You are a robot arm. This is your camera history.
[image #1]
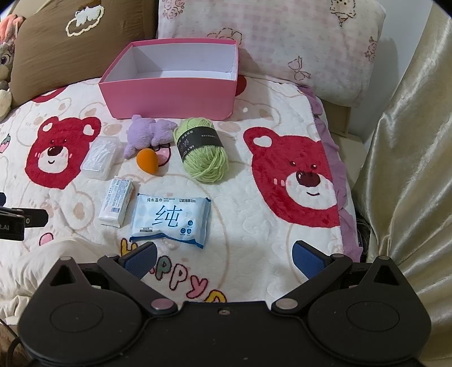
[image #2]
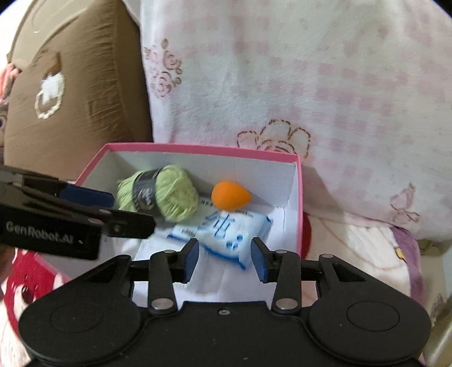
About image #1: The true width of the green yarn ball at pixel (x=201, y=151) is 0.068 m.
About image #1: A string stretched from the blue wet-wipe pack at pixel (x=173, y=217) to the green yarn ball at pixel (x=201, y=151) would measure 0.106 m.
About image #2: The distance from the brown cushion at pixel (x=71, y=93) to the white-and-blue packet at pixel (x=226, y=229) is 0.327 m.
